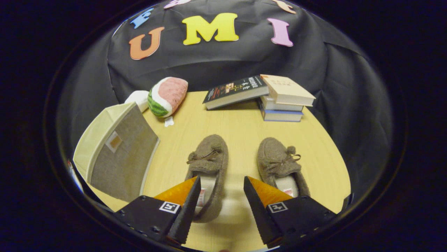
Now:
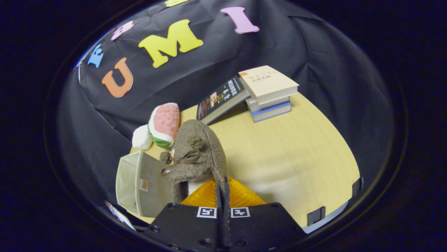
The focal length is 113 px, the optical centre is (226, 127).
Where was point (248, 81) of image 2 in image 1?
[269, 82]
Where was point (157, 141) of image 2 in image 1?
[154, 106]
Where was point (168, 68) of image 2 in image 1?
[195, 49]
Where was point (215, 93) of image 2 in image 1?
[232, 83]
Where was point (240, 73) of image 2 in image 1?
[261, 75]
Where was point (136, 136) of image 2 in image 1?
[131, 99]
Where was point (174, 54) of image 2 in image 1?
[208, 39]
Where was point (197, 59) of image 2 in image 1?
[227, 51]
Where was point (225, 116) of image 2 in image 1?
[235, 105]
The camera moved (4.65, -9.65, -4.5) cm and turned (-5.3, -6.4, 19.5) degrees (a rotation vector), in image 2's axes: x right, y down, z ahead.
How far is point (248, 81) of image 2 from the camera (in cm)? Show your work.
Match in image 1: (269, 82)
Lens distortion: too large to triangulate
Depth ~ 41.3 cm
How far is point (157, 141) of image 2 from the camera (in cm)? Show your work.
Match in image 1: (154, 106)
Lens distortion: too large to triangulate
Depth ~ 41.8 cm
